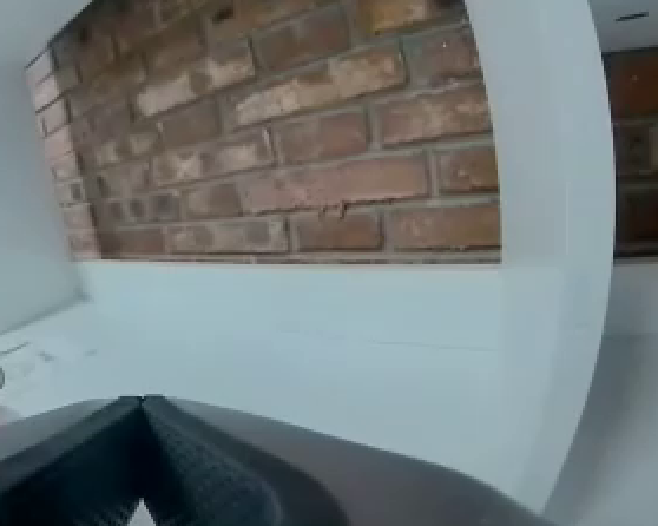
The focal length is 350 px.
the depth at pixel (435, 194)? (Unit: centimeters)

41.5 centimeters

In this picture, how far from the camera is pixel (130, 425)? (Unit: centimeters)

8.8 centimeters

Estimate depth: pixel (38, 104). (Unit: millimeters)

549 millimeters

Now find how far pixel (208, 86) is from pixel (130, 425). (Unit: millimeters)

466 millimeters

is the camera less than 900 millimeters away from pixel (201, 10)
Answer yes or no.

yes

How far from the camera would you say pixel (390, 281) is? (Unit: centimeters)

38.8 centimeters

